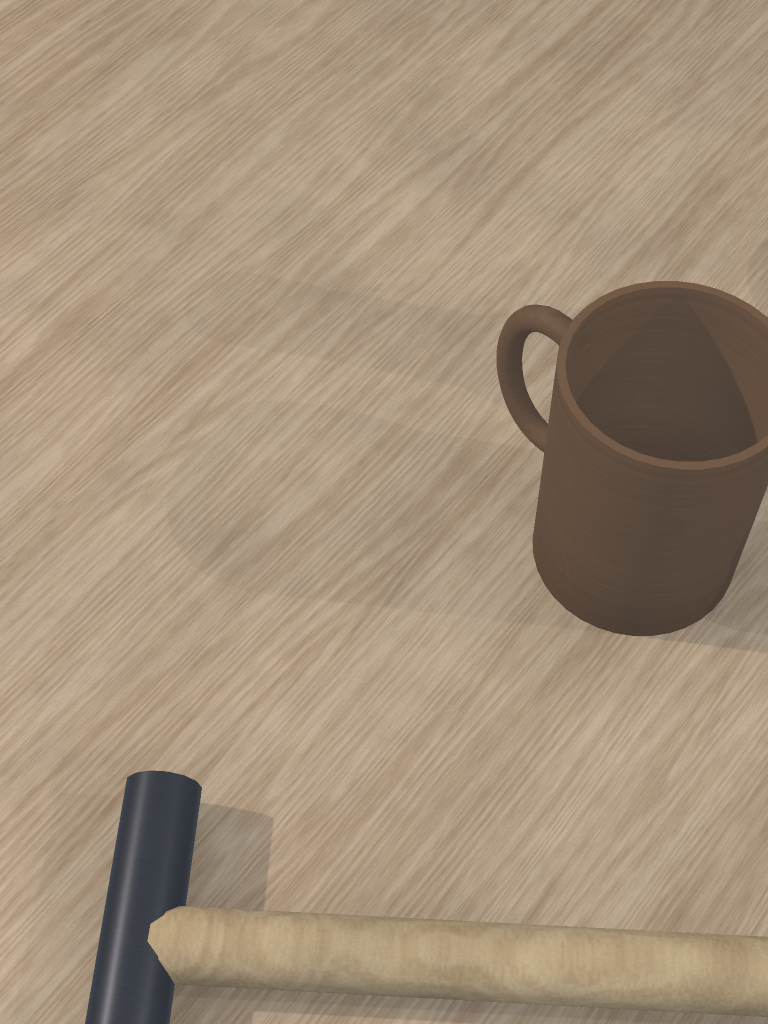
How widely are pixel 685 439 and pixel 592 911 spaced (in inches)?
7.33

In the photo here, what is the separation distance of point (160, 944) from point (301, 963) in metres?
0.05

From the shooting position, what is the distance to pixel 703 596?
1.676ft

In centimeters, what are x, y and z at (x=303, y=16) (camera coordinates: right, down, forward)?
(-4.3, -26.6, 73.5)

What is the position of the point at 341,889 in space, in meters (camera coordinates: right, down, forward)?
(-0.015, 0.131, 0.474)

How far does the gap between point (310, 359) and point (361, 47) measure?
0.21 metres

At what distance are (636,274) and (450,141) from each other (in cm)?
12.3

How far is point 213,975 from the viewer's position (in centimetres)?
44.0

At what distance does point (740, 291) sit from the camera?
0.62 m

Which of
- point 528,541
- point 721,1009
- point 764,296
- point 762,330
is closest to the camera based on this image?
point 721,1009

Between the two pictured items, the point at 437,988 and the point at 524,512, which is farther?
the point at 524,512

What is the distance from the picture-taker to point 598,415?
53.1 centimetres

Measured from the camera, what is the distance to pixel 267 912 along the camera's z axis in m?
0.45

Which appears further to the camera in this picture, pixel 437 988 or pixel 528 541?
pixel 528 541

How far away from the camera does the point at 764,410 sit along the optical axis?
48.4cm

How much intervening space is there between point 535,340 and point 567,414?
16.3 cm

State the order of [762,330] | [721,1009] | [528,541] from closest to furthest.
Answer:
[721,1009] → [762,330] → [528,541]

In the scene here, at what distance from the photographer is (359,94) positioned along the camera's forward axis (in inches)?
27.54

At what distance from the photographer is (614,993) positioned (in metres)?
0.43

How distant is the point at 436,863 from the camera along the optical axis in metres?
0.48

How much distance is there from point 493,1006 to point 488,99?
0.45 meters

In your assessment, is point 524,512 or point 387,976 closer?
point 387,976

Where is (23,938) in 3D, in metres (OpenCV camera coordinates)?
(-0.123, 0.145, 0.467)
